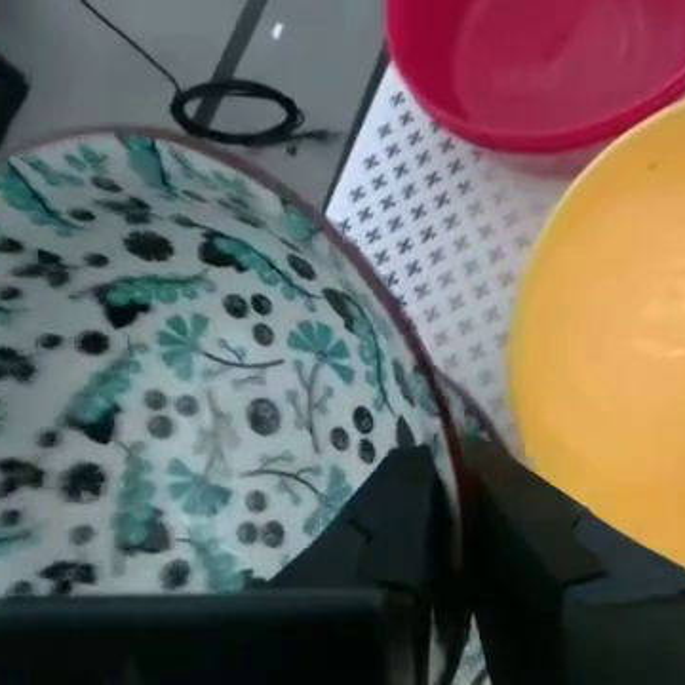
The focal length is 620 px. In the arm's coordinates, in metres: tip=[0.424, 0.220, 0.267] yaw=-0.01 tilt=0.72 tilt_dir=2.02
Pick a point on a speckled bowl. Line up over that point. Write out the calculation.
Speckled bowl: pixel (158, 381)
Spot straight below the gripper: (535, 494)
Offset right in the image ≈ -0.087 m
Offset up in the image ≈ 0.027 m
Image right, in the arm's axes = (cos(yaw), sin(yaw)) = (cos(-0.01), sin(-0.01)) = (1.000, -0.010)
Image up, in the arm's axes = (-sin(yaw), cos(yaw)) = (0.010, 1.000)
Move = offset right · image right + offset up · image up = -0.087 · (1.000, -0.010) + 0.027 · (0.010, 1.000) = (-0.087, 0.028) m
Target = tip + move = (0.424, 0.220) + (-0.087, 0.028) = (0.337, 0.248) m
Length of the move = √((-0.087)² + 0.028²) = 0.091 m
Lined up before the move (within 0.02 m)? 0.091 ≥ 0.02, so no
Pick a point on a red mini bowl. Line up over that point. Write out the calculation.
Red mini bowl: pixel (535, 75)
Spot straight below the gripper: (535, 494)
Offset right in the image ≈ 0.013 m
Offset up in the image ≈ 0.168 m
Image right, in the arm's axes = (cos(yaw), sin(yaw)) = (cos(-0.01), sin(-0.01)) = (1.000, -0.010)
Image up, in the arm's axes = (-sin(yaw), cos(yaw)) = (0.010, 1.000)
Move = offset right · image right + offset up · image up = 0.013 · (1.000, -0.010) + 0.168 · (0.010, 1.000) = (0.015, 0.168) m
Target = tip + move = (0.424, 0.220) + (0.015, 0.168) = (0.439, 0.388) m
Length of the move = √(0.015² + 0.168²) = 0.169 m
Lined up before the move (within 0.02 m)? 0.169 ≥ 0.02, so no
